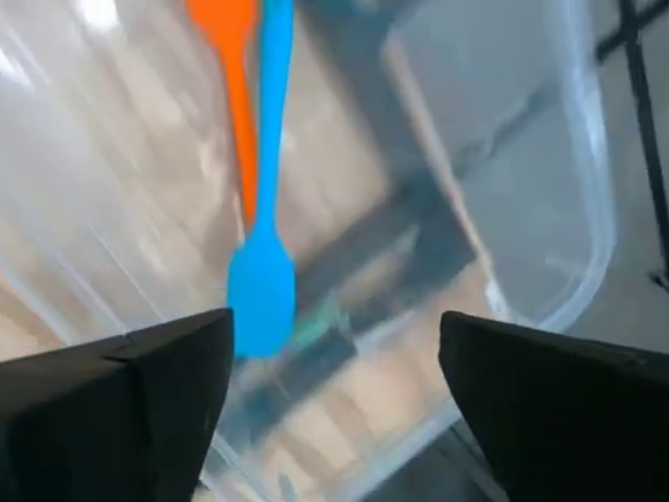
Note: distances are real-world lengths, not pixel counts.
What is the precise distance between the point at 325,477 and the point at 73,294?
0.245 m

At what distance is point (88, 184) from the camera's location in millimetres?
237

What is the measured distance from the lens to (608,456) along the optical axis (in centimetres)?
6.6

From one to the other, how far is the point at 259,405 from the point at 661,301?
2.460 m

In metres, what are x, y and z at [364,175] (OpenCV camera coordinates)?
(0.020, -0.052, 0.314)

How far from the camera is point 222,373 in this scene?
9.9 centimetres

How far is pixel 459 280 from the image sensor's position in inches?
14.83

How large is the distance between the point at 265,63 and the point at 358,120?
0.072m

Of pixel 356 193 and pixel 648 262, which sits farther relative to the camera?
pixel 648 262

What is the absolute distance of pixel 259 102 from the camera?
26.5 cm

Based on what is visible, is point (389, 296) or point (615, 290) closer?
point (389, 296)

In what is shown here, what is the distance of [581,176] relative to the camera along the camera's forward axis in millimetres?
188

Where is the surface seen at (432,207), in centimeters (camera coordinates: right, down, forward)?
(7.2, -3.3, 34.6)

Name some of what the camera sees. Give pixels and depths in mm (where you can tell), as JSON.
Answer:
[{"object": "orange spatula", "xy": [232, 84], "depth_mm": 257}, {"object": "blue spatula", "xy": [262, 265]}]

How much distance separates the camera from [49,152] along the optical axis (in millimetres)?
225

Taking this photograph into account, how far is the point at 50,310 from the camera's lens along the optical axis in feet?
0.804

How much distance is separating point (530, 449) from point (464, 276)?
1.004 ft

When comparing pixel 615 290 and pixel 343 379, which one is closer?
pixel 343 379
